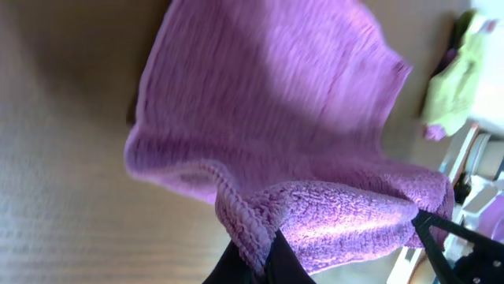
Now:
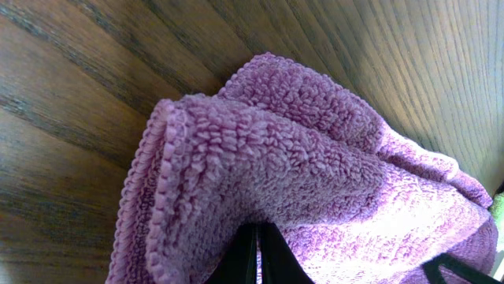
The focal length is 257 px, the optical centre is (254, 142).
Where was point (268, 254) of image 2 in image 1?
on the gripper
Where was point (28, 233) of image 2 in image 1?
out of view
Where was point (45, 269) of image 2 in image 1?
out of view
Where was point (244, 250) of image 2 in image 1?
on the gripper
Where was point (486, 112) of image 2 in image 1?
out of view
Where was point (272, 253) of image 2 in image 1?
on the gripper
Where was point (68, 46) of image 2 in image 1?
out of view
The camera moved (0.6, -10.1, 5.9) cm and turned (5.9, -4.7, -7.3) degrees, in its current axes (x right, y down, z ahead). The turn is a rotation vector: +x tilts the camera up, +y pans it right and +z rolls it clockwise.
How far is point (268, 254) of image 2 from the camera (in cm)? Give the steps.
Same point in image 1: it moves with the camera, so can't triangulate
Depth by eye: about 6.9 cm
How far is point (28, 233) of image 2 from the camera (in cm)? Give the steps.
Same point in image 1: out of view, so can't triangulate
Depth by eye: about 5.9 cm
